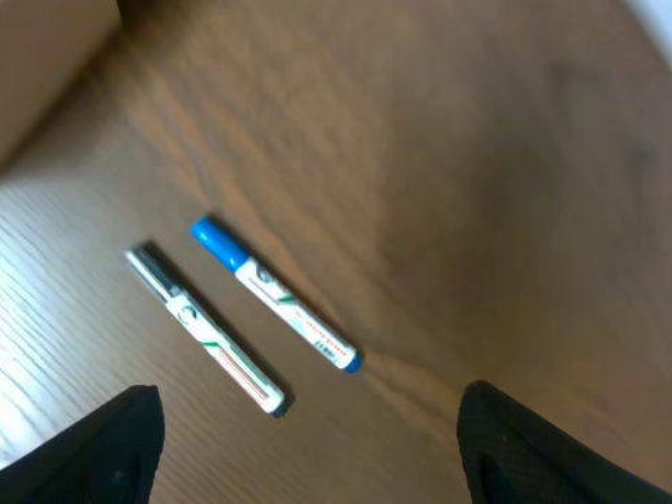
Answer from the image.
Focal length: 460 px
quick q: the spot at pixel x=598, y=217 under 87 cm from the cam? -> Yes.
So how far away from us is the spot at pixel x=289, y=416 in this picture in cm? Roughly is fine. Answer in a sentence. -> That's 30 cm.
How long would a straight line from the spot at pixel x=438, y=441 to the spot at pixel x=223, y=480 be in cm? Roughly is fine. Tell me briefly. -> About 15 cm, straight-line.
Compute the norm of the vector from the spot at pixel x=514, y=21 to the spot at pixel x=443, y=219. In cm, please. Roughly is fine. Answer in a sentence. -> My estimate is 15 cm.
